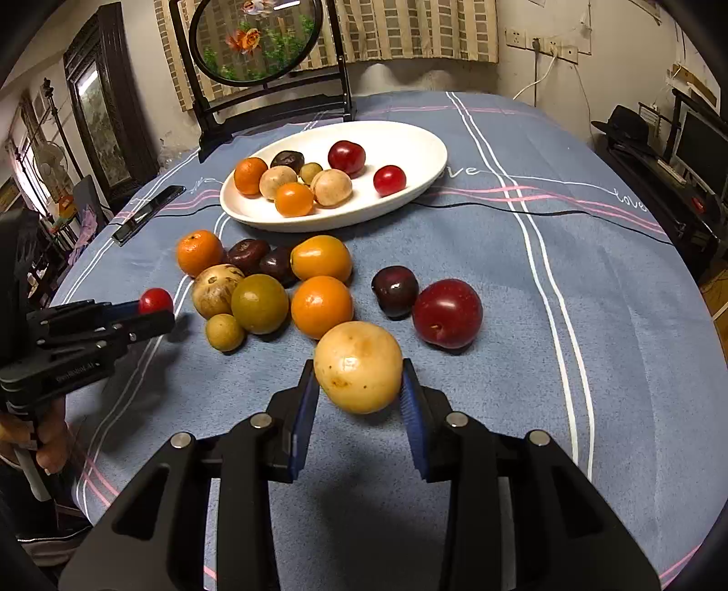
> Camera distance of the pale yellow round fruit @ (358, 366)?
0.097 m.
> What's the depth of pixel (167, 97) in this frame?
0.955 m.
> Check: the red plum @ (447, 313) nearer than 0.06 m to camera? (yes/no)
No.
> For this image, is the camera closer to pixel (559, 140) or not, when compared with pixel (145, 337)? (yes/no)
No.
